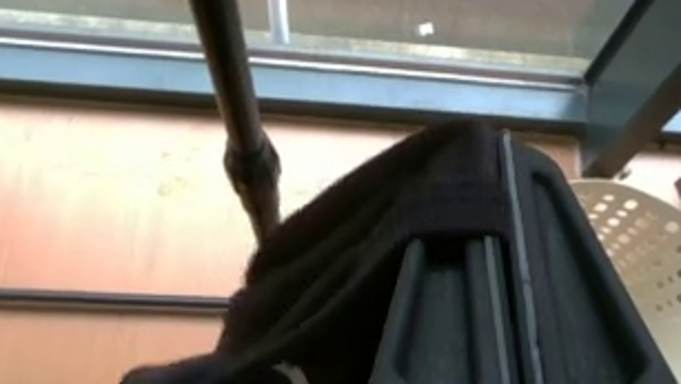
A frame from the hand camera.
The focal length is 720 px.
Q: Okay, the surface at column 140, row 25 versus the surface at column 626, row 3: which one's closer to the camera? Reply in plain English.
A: The surface at column 626, row 3, by the look of it.
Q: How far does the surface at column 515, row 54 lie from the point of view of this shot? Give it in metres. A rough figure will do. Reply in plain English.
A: I'd say 1.3 m.
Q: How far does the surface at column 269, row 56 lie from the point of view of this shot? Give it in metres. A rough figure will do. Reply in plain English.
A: About 1.4 m from the camera.
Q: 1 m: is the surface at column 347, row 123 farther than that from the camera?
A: yes
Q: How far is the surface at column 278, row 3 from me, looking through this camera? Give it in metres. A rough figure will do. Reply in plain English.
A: Roughly 1.2 m.
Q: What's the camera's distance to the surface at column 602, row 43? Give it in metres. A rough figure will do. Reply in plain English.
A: About 1.2 m.
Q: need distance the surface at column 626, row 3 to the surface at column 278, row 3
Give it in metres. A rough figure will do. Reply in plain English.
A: I'd say 0.6 m.
